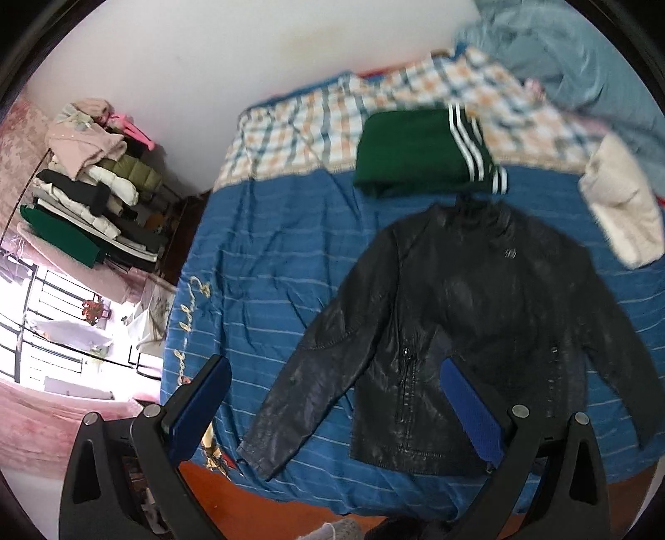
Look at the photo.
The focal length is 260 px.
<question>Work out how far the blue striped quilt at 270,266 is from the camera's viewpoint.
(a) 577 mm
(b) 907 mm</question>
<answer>a</answer>
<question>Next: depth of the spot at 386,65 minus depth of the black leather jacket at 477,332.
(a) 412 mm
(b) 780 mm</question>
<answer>a</answer>
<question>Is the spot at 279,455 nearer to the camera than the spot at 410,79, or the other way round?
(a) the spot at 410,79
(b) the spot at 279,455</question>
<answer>b</answer>
